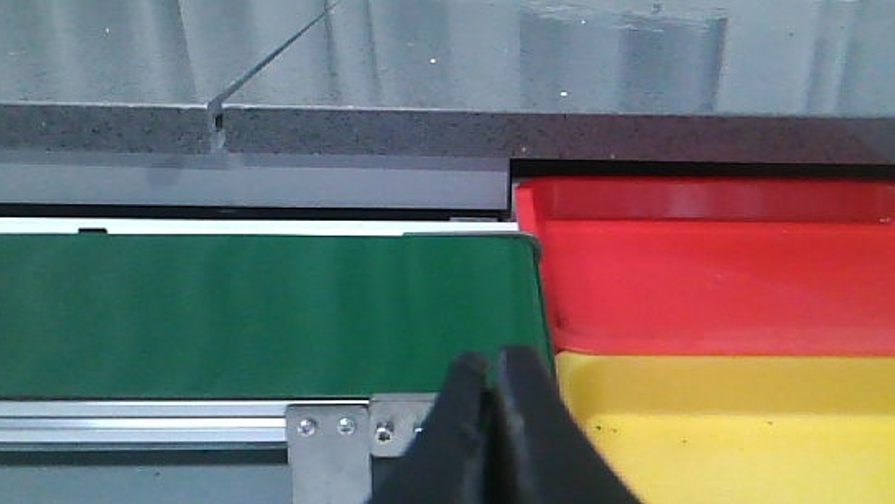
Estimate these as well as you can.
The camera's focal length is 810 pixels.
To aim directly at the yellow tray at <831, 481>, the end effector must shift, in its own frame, down.
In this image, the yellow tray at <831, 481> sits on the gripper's right.
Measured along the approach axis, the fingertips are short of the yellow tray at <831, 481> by 21 centimetres.
